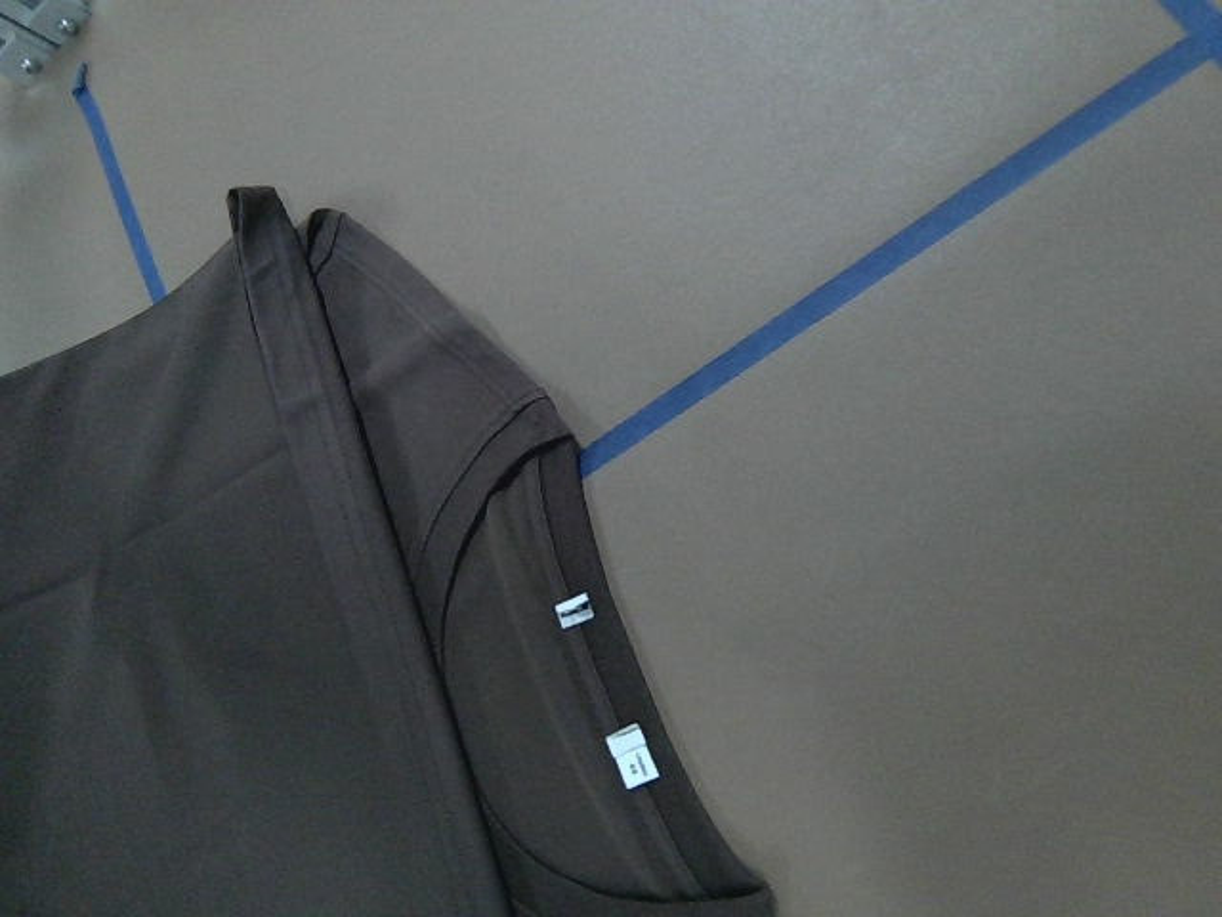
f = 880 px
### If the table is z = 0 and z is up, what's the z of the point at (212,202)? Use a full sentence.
Measured up from the table, the point at (212,202) is at 0 centimetres.

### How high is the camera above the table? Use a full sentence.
The lens's height over the table is 29 centimetres.

